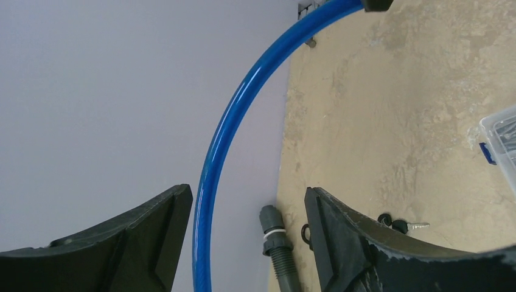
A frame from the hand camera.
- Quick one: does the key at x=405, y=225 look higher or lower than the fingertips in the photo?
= lower
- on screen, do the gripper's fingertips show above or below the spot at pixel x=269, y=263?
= above
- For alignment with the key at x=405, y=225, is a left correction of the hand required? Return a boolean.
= false
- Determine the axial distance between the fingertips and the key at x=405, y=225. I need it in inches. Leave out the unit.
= 3.9
